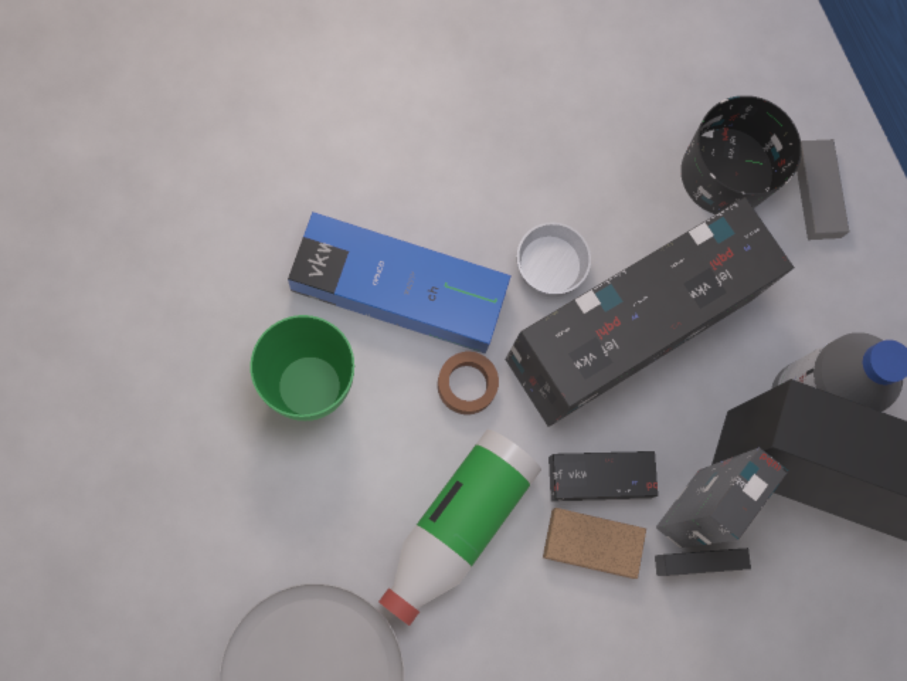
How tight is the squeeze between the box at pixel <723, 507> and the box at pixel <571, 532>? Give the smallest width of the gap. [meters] 0.011
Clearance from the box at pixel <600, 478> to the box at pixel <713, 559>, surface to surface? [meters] 0.045
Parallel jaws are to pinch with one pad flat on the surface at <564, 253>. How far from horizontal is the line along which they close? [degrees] 89
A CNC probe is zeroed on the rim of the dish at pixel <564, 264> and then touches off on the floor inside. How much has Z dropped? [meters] 0.019
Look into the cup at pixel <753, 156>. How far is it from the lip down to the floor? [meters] 0.055
